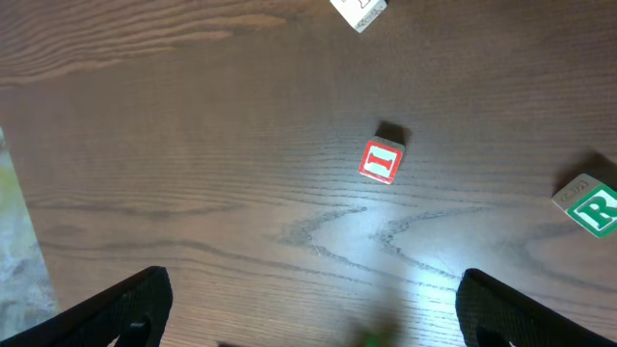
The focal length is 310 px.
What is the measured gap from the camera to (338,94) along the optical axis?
0.946 feet

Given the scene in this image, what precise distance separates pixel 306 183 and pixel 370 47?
0.464ft

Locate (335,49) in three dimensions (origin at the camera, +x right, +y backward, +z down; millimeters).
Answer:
(21, -280, -111)

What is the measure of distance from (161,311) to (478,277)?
9.2 centimetres

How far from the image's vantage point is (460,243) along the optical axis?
281 millimetres

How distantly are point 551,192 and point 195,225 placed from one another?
369 millimetres

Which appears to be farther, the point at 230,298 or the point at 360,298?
the point at 230,298

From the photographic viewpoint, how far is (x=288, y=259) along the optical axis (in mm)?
352

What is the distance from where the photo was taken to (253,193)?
0.348 metres

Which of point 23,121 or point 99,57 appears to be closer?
point 99,57

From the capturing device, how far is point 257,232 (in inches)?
14.11

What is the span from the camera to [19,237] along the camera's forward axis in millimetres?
667

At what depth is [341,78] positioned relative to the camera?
284mm

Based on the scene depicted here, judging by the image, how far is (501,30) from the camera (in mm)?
233

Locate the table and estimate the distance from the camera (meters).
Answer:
(194, 145), 0.361 meters

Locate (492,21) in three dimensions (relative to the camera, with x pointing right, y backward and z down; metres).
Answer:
(0.137, -0.234, -0.115)

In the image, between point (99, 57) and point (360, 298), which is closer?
point (360, 298)

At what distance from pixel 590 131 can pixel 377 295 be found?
0.230 m
